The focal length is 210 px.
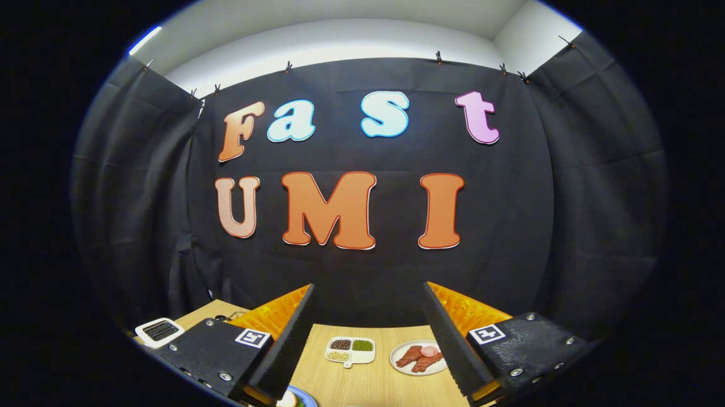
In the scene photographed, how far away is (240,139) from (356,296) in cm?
97.5

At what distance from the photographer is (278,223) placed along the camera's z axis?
0.790 metres

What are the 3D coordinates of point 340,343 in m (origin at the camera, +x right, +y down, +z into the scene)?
(-0.081, 0.548, 0.550)

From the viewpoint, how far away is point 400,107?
70.6 cm

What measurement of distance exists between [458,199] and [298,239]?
618mm

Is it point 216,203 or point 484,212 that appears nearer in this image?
point 484,212

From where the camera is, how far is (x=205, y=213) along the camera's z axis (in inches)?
35.71

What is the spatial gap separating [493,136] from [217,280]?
1.612 metres

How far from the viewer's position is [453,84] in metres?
0.675

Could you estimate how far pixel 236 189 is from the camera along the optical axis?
844mm

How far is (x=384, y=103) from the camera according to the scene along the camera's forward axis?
714mm

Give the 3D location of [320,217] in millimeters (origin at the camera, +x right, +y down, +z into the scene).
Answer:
(-154, 57, 748)

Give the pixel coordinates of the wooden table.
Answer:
(376, 387)

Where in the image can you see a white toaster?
(160, 331)

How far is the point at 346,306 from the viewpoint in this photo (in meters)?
0.731

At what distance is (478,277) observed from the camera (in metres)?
0.653

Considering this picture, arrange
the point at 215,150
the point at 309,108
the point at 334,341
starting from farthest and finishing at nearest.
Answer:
the point at 215,150, the point at 309,108, the point at 334,341

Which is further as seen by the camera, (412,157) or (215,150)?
(215,150)

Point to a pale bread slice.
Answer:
[286, 399]

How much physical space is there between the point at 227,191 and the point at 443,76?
1.163m
